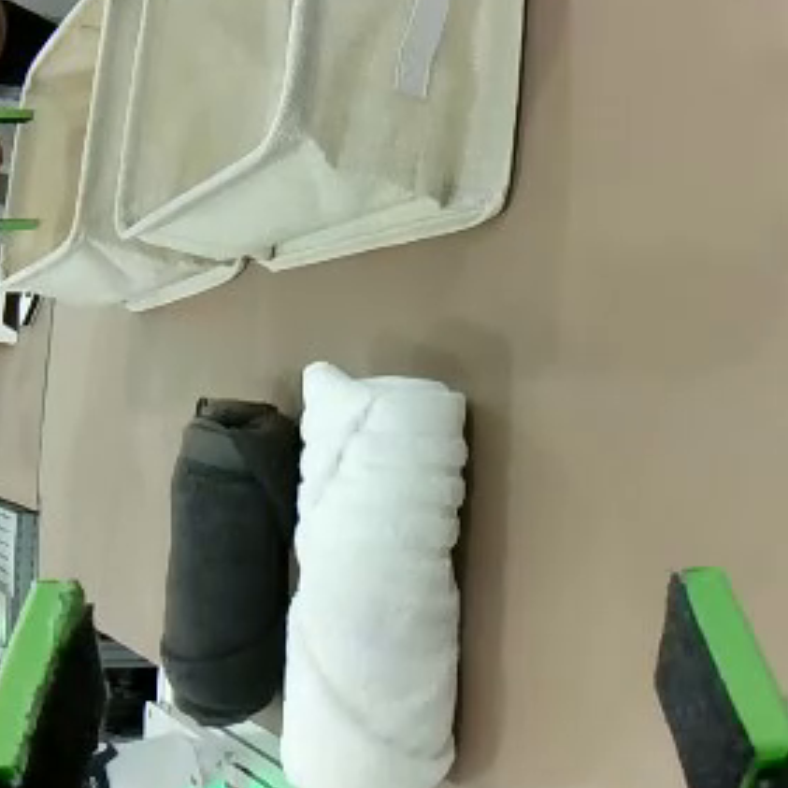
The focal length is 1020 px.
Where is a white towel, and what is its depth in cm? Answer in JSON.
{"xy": [374, 612], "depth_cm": 45.9}
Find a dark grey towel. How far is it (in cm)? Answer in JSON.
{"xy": [236, 472], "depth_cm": 61.3}
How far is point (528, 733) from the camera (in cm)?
44.5
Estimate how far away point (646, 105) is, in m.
0.436
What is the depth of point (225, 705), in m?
0.613
